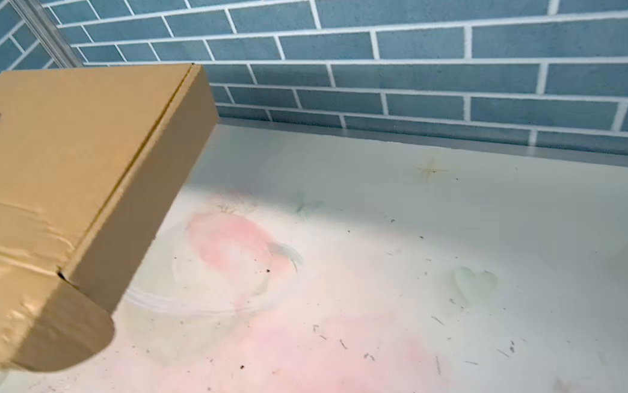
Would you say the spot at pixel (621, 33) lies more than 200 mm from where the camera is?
yes

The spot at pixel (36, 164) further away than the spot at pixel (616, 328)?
no

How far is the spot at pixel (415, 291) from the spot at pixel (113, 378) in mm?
About 338 mm apart.

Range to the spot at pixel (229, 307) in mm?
About 452 mm.

